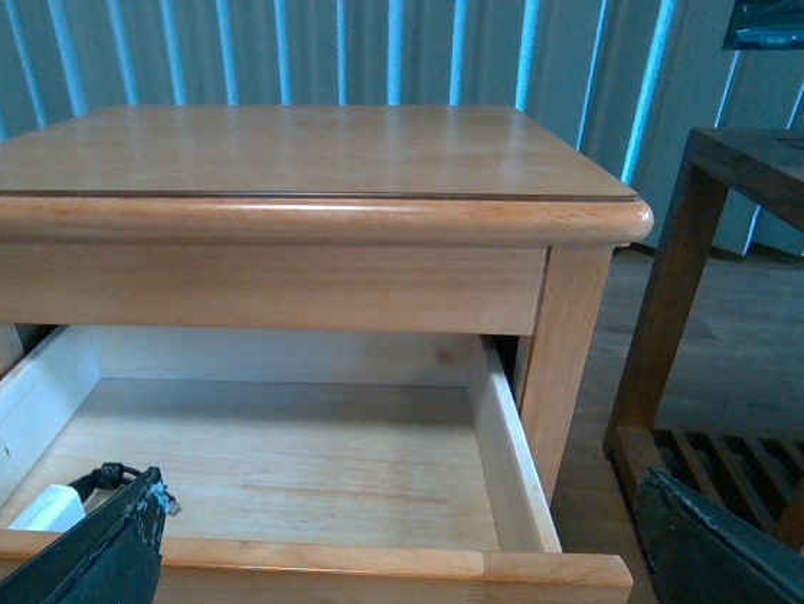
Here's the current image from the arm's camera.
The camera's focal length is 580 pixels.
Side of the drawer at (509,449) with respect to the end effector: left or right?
Right, no doubt.
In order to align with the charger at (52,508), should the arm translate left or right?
Pretty sure it's left.
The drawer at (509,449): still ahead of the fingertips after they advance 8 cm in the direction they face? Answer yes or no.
yes
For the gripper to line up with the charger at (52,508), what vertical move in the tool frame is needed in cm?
Shift 17.5 cm down to line up.
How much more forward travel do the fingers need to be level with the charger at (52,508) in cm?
It's 16.6 cm.
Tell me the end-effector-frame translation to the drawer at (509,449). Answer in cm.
It's 8.8 cm right, 14.6 cm down and 18.6 cm forward in the gripper's frame.
